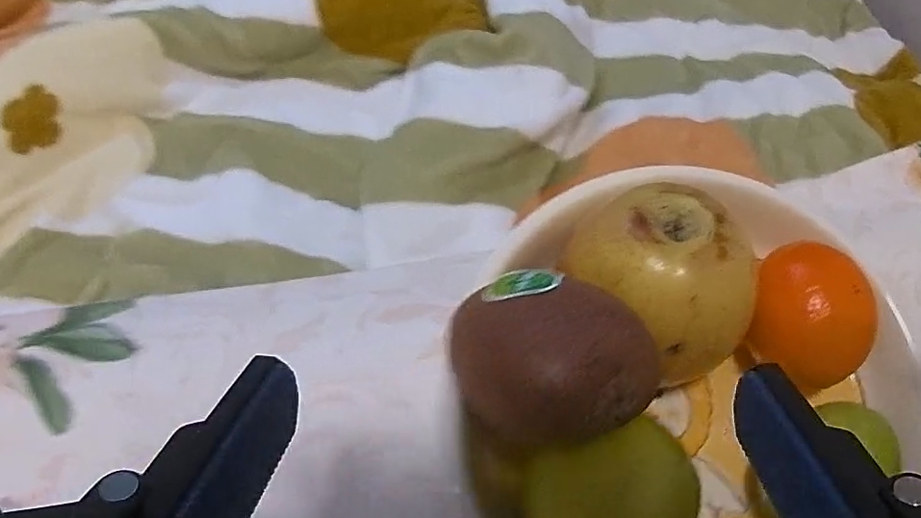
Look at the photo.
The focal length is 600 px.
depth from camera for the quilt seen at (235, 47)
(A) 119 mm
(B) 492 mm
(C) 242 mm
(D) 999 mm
(B)
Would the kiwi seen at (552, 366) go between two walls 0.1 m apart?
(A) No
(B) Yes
(B)
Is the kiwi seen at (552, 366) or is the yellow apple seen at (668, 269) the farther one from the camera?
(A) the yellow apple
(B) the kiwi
(A)
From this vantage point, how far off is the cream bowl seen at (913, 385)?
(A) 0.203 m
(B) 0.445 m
(A)
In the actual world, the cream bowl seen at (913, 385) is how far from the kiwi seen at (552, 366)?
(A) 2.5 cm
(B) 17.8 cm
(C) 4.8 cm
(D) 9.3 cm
(B)
